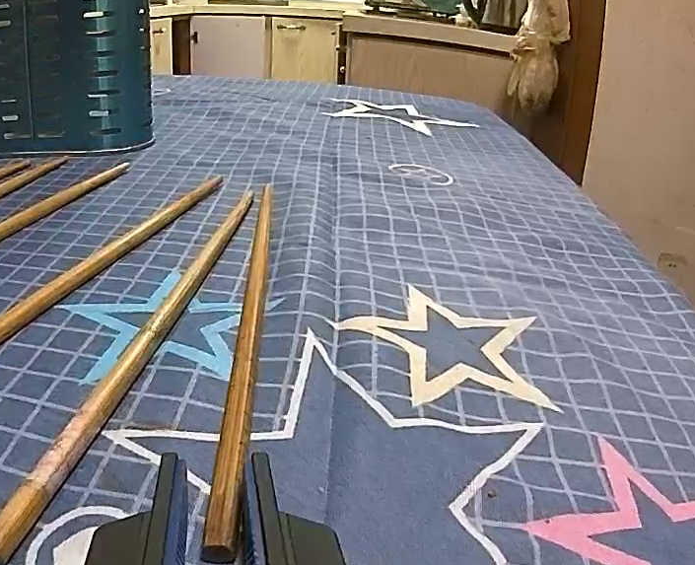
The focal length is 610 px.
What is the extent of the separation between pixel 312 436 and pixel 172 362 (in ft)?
0.167

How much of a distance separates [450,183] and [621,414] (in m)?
0.225

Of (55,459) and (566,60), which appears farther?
(566,60)

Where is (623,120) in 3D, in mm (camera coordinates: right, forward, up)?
(657, 1278, 370)

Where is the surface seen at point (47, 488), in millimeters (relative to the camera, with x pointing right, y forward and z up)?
(-64, 115, -45)

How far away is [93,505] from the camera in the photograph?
118 millimetres

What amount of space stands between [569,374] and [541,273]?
0.259 ft

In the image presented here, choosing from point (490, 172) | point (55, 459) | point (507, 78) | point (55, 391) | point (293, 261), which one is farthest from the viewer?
point (507, 78)

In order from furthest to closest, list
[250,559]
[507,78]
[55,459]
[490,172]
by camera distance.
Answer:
[507,78]
[490,172]
[55,459]
[250,559]

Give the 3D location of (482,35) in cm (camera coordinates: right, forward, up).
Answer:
(37.8, 147.9, 63.9)

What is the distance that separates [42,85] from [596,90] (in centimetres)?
122.6

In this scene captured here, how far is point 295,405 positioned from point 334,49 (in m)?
2.912

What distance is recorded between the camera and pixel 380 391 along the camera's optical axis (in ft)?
0.559

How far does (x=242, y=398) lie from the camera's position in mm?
151

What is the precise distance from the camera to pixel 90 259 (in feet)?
0.715

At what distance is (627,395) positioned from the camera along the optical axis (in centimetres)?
18.1

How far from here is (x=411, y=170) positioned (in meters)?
0.393

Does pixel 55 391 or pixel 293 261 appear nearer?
pixel 55 391

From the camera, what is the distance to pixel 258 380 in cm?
16.9

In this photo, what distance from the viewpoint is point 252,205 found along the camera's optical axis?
0.995 ft

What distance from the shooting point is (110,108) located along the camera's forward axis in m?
0.370

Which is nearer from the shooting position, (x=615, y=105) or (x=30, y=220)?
(x=30, y=220)

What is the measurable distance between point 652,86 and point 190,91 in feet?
3.646
